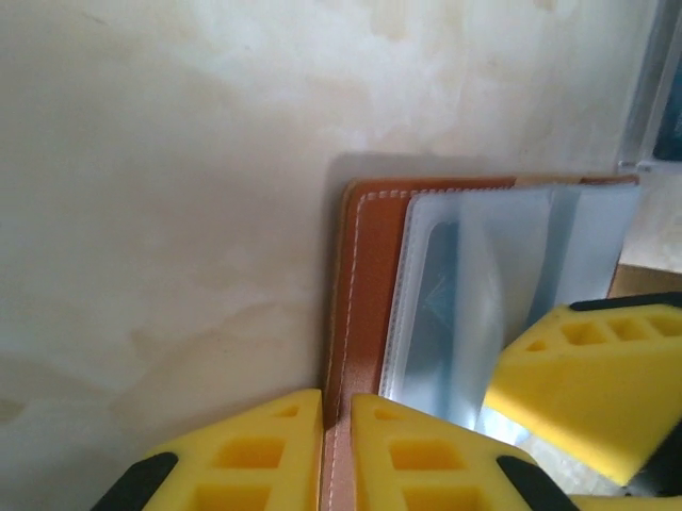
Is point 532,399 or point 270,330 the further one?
point 532,399

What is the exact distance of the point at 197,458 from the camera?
6.3 centimetres

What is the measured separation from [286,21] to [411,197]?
4.1 centimetres

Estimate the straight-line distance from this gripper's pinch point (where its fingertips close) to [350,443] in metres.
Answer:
0.011

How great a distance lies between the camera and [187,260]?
68 millimetres

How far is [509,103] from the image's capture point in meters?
0.111

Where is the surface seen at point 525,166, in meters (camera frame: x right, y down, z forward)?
(0.057, -0.028, 0.125)

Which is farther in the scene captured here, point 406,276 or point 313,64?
point 406,276

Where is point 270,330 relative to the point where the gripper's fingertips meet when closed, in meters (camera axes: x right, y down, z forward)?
(-0.013, -0.020, -0.010)

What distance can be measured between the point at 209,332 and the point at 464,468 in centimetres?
4.7

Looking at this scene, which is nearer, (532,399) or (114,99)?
(114,99)

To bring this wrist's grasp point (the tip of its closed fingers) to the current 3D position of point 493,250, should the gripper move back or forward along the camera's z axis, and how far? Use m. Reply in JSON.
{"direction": "forward", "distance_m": 0.019}

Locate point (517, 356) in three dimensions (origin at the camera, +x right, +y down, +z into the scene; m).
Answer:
(0.050, 0.026, 0.113)

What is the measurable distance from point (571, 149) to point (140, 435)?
0.149 meters

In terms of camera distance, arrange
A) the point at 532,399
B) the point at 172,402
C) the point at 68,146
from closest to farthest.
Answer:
1. the point at 68,146
2. the point at 172,402
3. the point at 532,399

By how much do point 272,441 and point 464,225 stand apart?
2.54 inches

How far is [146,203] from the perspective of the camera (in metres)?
0.062

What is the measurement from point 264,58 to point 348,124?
0.068 feet

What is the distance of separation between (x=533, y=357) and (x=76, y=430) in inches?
4.15

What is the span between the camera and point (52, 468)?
0.065m

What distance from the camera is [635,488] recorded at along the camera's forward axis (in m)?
0.127

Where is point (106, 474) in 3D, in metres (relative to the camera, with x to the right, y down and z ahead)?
(-0.039, 0.037, 0.071)

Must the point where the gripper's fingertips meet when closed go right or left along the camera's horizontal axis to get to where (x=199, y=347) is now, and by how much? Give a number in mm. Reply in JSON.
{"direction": "left", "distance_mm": 25}

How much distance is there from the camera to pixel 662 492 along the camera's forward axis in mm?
125

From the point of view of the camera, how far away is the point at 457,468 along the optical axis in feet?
0.216

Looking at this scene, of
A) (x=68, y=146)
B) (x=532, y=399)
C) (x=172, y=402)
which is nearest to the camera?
(x=68, y=146)

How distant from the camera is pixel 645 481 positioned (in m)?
0.125
